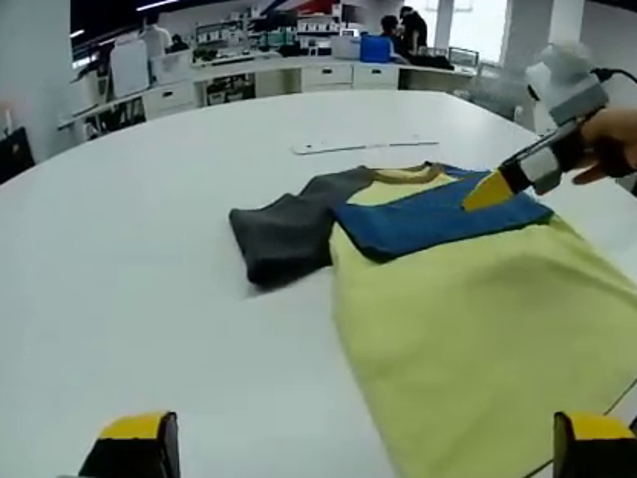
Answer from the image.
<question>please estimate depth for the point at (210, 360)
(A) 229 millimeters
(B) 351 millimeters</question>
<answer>A</answer>
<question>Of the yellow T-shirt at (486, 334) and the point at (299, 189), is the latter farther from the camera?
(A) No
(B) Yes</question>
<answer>B</answer>
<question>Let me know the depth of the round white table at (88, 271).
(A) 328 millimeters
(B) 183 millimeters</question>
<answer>A</answer>
